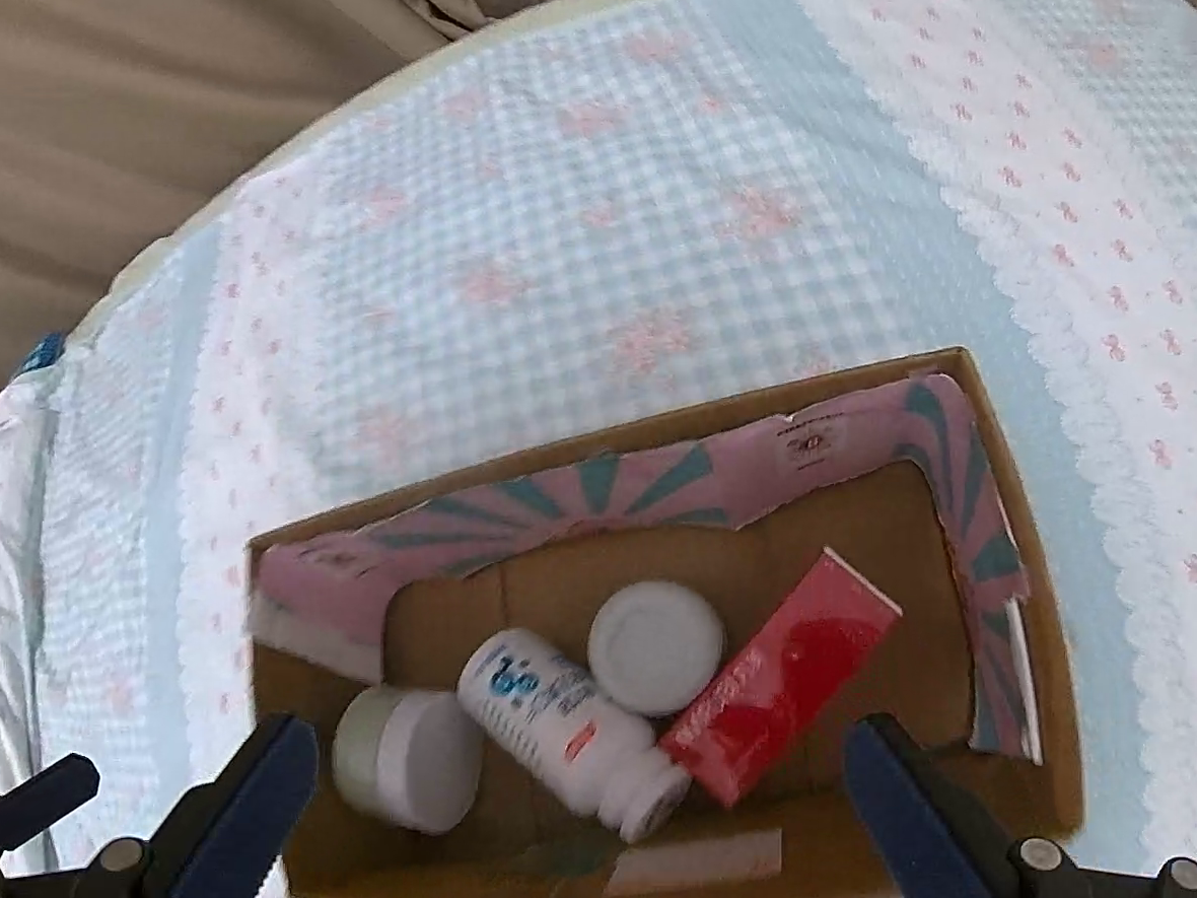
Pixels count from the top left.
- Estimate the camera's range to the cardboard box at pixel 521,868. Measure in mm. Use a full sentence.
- The distance between the lens and the cardboard box at pixel 521,868 is 245 millimeters.
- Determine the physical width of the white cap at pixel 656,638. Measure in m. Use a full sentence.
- The breadth of the white cap at pixel 656,638 is about 0.055 meters.
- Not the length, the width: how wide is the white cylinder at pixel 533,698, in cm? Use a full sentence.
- The real-world width of the white cylinder at pixel 533,698 is close to 4.3 centimeters.
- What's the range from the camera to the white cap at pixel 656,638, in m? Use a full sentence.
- In camera coordinates, the white cap at pixel 656,638 has a depth of 0.245 meters.
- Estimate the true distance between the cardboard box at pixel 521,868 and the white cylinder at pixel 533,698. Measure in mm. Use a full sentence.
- Measured in 3D, the distance from the cardboard box at pixel 521,868 to the white cylinder at pixel 533,698 is 79 millimeters.
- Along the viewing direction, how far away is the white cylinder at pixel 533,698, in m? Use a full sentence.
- From where the picture was taken, the white cylinder at pixel 533,698 is about 0.249 meters away.
